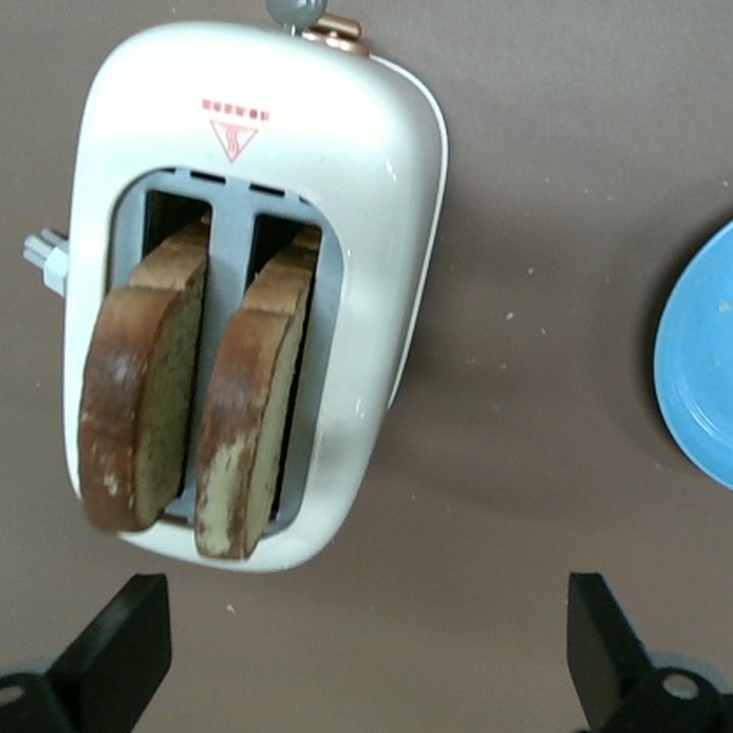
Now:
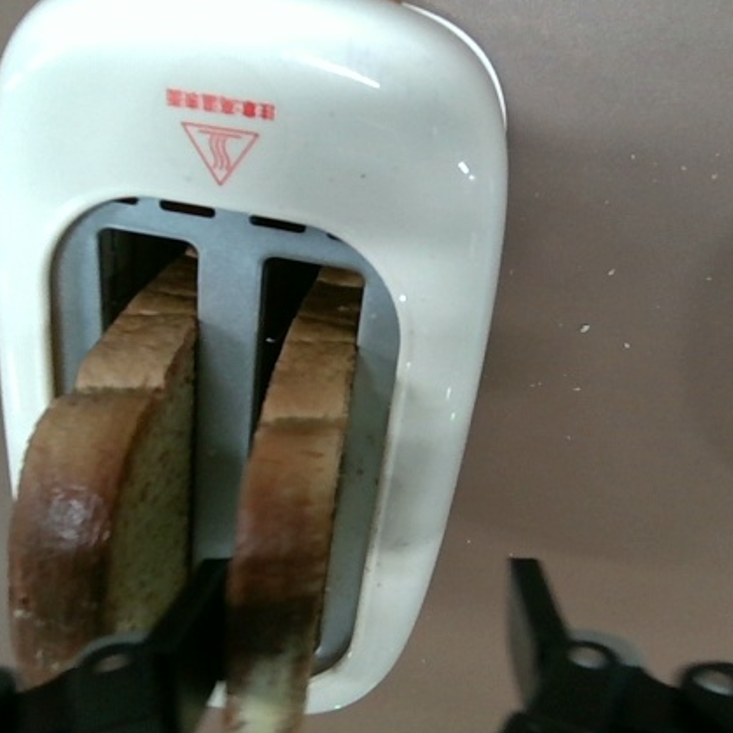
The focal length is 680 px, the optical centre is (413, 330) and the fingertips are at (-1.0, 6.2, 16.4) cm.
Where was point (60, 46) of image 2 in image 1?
[130, 72]
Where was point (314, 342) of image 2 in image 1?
[282, 271]
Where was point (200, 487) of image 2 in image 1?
[199, 380]
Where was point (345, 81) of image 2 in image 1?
[315, 99]
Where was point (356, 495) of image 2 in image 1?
[309, 389]
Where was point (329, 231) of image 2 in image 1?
[300, 195]
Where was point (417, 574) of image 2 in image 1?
[350, 457]
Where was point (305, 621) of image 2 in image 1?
[252, 425]
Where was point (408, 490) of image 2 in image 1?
[344, 384]
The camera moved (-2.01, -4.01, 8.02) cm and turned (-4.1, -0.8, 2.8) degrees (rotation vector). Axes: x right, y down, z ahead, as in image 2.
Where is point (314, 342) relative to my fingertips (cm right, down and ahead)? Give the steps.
Match in image 1: (282, 271)
Lens distortion: small
With the camera's turn undone = (282, 271) rotated by (4.1, 0.8, -2.8) degrees = (287, 228)
Shift in y = 228 − 342 = -114 px
Pixels from centre = 228 − 330 = -102 px
Depth = (focal length × move down − pixels from centre × move ahead) ÷ shift = (680 × (-4.01) − (-102) × 8.02) ÷ (-114) = (-2726.8 − (-818.04)) ÷ (-114) = -1908.76 ÷ (-114) = 16.7 cm
Right of the camera = (x − centre x) × depth ÷ focal length = (314 − 413) × 16.7 ÷ 680 = -2.4 cm
Down from the camera = (y − centre y) × depth ÷ focal length = (342 − 330) × 16.7 ÷ 680 = 0.3 cm
From the fingertips = (right, down, depth) − fingertips = (-2.4, 0.3, 16.7) − (-1.0, 6.2, 16.4) = (-1.4, -5.9, 0.3) cm
If I closed now, would that point be between the fingertips? no
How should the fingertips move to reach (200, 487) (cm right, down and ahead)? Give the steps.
Match in image 1: (199, 380)
Lens distortion: small
With the camera's turn undone = (199, 380) rotated by (4.1, 0.8, -2.8) degrees = (212, 341)
Shift in y = 341 − 487 = -146 px
Pixels from centre = 341 − 330 = 11 px
Depth = (focal length × move down − pixels from centre × move ahead) ÷ shift = (680 × (-4.01) − 11 × 8.02) ÷ (-146) = (-2726.8 − 88.22) ÷ (-146) = -2815.02 ÷ (-146) = 19.3 cm
Right of the camera = (x − centre x) × depth ÷ focal length = (200 − 413) × 19.3 ÷ 680 = -6.0 cm
Down from the camera = (y − centre y) × depth ÷ focal length = (487 − 330) × 19.3 ÷ 680 = 4.5 cm
From the fingertips = (right, down, depth) − fingertips = (-6.0, 4.5, 19.3) − (-1.0, 6.2, 16.4) = (-5.0, -1.7, 2.9) cm
If I closed now, would that point be between the fingertips? no
